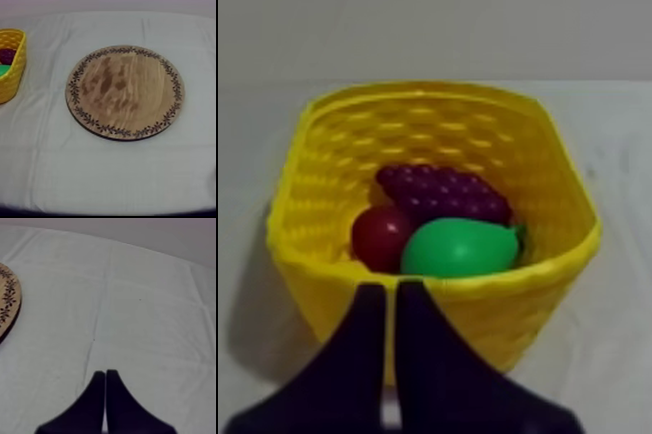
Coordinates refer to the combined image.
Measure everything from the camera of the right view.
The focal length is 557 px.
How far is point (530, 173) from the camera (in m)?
0.40
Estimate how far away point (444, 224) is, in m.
0.37
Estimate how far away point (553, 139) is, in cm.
37.2
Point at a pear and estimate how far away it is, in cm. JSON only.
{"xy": [462, 246], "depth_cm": 34.6}
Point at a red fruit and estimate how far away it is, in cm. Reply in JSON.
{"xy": [380, 238], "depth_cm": 39.2}
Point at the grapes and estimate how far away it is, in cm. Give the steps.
Position in the image: (444, 192)
Endpoints: (387, 196), (500, 192)
Apparent span = sqrt((500 - 387)^2 + (196 - 192)^2) = 113 px
Actual span ≈ 8.8 cm
Depth = focal length * actual span / apparent span = 557 * 8.8 / 113 = 43.4 cm
